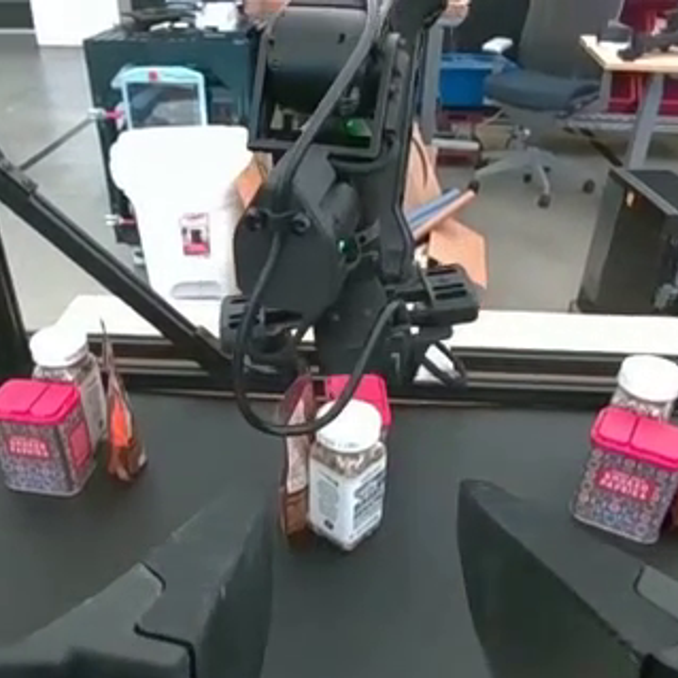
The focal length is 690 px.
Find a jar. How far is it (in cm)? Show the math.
Position in the image: (347, 479)
Endpoints: (309, 475), (385, 475)
Apparent size = 385 − 309 = 76 px
Actual size ≈ 5.5 cm
Distance = focal length × actual size / apparent size = 690 × 5.5 / 76 = 49.9 cm
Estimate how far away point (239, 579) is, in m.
0.08
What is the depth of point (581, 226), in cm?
331.9
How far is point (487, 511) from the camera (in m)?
0.09
